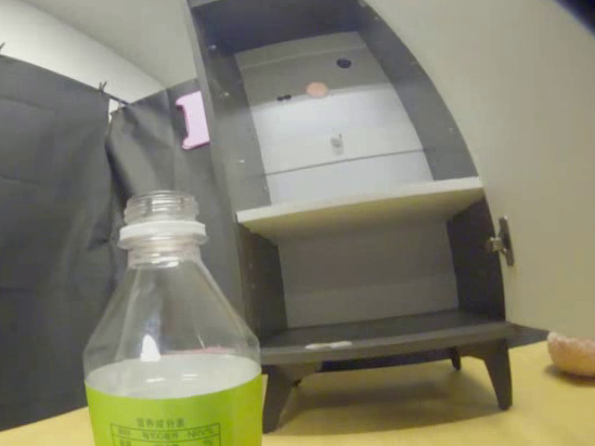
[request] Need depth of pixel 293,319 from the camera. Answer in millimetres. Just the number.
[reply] 694
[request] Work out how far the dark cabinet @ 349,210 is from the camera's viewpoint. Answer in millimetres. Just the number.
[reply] 488
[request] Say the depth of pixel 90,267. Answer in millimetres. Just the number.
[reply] 995
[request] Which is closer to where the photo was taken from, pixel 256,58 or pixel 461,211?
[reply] pixel 461,211
